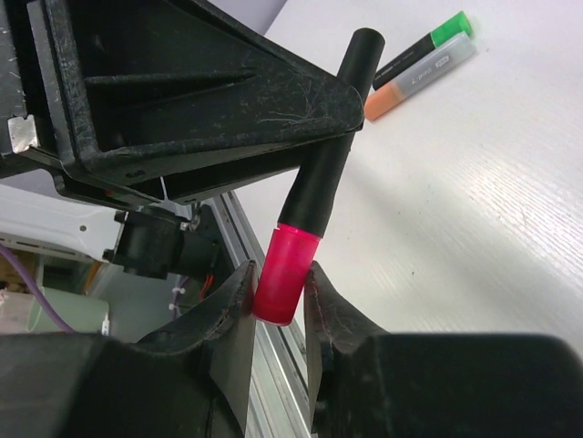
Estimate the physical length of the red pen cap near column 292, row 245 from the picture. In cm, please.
3.2
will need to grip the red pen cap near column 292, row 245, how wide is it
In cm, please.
1.4
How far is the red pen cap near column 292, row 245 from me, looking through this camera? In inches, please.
4.6
